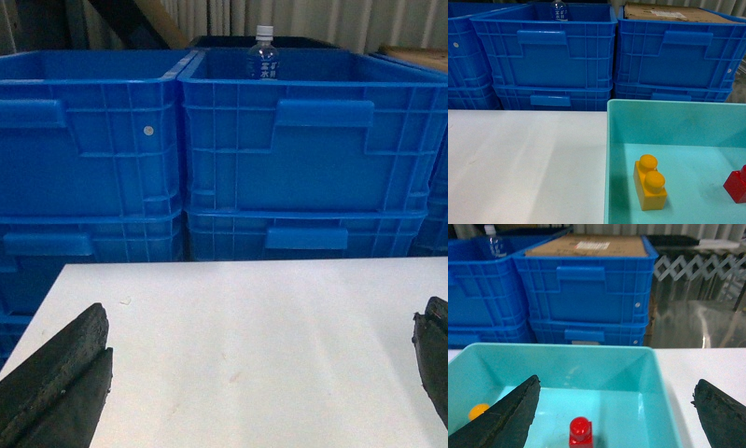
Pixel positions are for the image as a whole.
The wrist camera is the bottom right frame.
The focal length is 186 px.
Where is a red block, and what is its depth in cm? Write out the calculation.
Position in the image: (581, 432)
Endpoints: (569, 432), (592, 432)
Size in the image = 592 - 569 = 23 px
Actual size: about 3.1 cm
Depth = focal length * actual size / size in the image = 186 * 3.1 / 23 = 25.1 cm
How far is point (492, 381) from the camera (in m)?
0.359
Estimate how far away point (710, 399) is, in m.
0.086
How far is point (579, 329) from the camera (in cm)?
48.5
